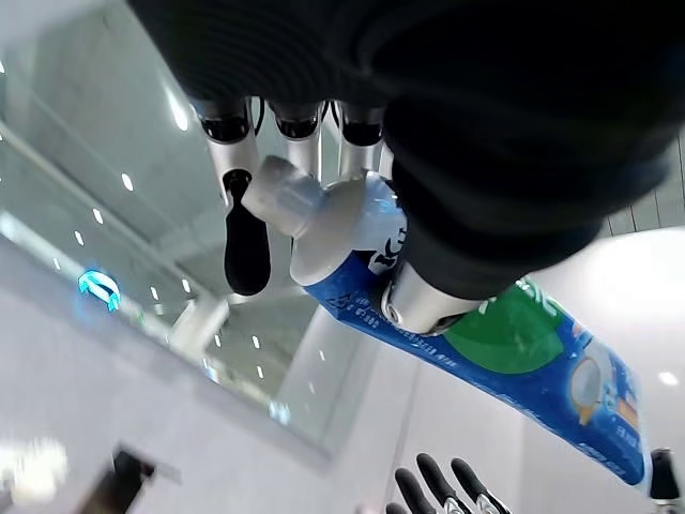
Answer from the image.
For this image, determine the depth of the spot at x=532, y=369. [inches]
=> Around 6.3 in
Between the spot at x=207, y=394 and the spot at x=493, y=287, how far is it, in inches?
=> Around 21.2 in
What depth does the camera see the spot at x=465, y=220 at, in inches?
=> Around 3.1 in
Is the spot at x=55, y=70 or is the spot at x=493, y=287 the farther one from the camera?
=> The spot at x=55, y=70
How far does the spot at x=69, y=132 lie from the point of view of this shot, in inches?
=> Around 16.9 in
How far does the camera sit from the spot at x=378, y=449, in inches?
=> Around 32.3 in
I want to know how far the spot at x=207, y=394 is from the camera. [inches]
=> Around 20.9 in
